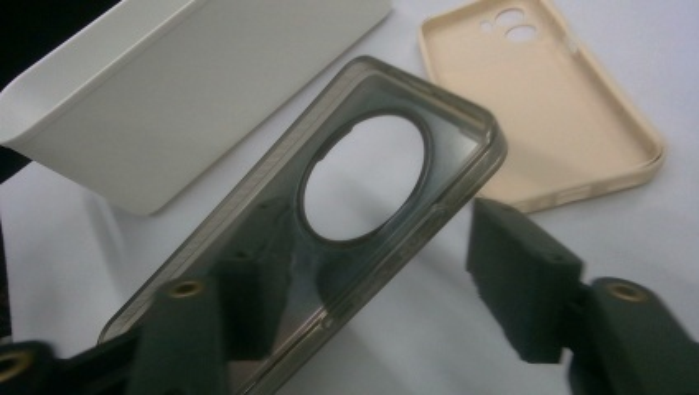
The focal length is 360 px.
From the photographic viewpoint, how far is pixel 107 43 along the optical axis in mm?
259

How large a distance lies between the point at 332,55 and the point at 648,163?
209 mm

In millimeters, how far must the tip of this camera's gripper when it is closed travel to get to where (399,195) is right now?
87

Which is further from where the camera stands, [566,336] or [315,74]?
[315,74]

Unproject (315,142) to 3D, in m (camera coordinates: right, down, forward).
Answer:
(-0.013, -0.022, 0.143)

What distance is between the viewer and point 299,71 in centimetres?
26.4

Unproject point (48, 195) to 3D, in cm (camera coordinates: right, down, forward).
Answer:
(-28.2, -0.2, 33.3)

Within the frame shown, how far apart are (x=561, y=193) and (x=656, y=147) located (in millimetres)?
44

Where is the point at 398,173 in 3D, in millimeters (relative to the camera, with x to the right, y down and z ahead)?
(28, -14, 205)

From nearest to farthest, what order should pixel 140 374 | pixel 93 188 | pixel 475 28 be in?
pixel 140 374, pixel 93 188, pixel 475 28

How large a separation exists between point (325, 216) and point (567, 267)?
0.150 metres

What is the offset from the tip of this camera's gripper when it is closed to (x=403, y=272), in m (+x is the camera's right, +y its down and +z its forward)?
(0.017, 0.030, 0.060)

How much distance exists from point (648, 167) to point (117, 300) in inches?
11.74

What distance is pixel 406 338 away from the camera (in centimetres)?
15.6

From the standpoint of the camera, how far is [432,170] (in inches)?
3.97

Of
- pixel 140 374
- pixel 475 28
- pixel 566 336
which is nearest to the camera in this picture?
pixel 140 374

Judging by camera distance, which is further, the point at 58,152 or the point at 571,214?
the point at 58,152

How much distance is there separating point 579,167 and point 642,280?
0.187 ft

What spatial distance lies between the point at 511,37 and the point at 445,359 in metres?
0.202

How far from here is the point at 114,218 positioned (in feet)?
0.913

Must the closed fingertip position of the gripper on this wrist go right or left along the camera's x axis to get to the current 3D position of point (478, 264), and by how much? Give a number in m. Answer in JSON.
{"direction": "right", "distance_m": 0.026}

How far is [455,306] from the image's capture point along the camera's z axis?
156mm

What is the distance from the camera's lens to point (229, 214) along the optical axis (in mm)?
153

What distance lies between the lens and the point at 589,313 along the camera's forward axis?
2.51 inches

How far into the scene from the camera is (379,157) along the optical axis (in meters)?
0.217

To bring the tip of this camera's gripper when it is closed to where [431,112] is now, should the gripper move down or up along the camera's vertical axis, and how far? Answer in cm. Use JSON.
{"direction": "up", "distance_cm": 3.4}

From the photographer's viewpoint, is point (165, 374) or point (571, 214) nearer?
point (165, 374)
